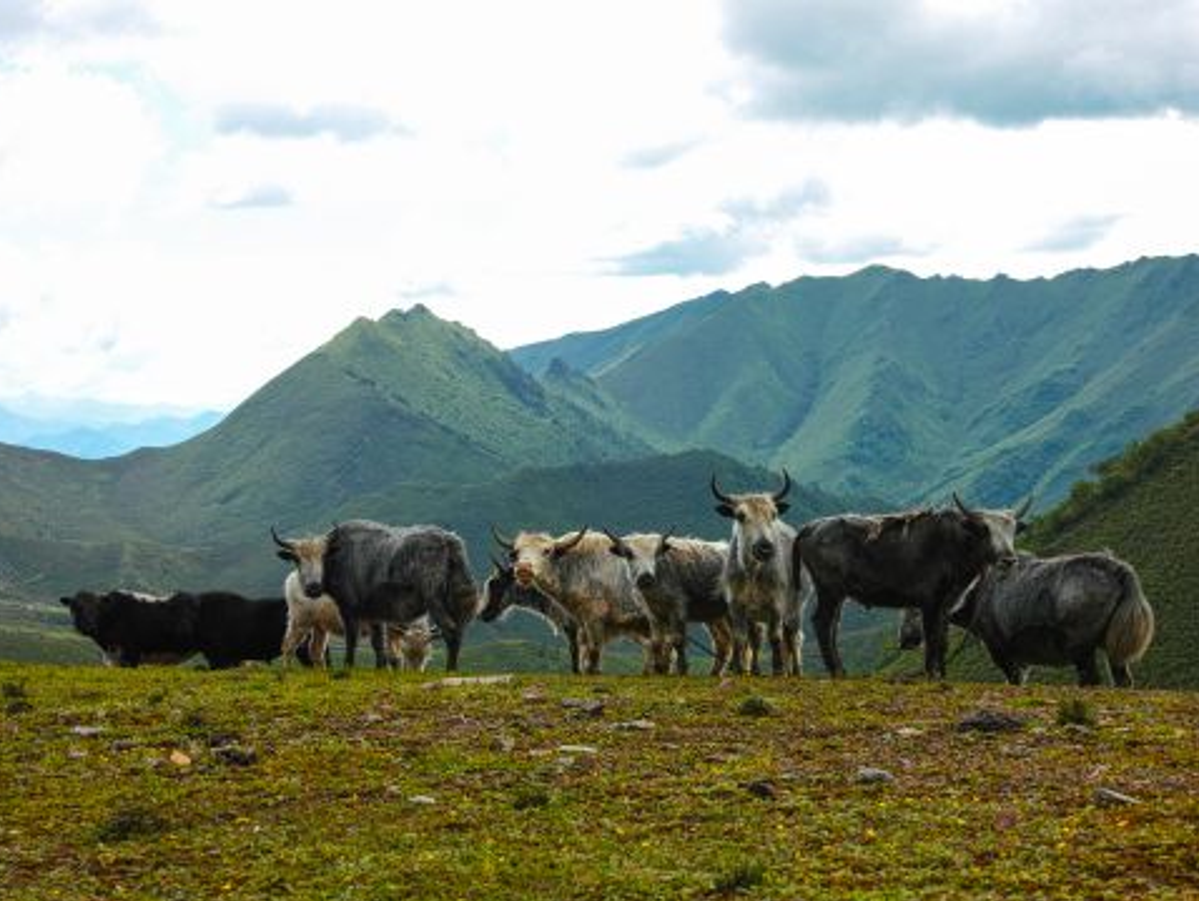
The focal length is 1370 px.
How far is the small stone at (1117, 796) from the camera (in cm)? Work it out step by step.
Endpoints: (1093, 791), (1141, 802)
Actual size ≈ 42.5 cm
Size in pixels = √((1141 − 1093)² + (802 − 791)²) = 49 px
Depth = focal length × actual size ÷ size in pixels = 1370 × 42.5 ÷ 49 = 1188.3 cm
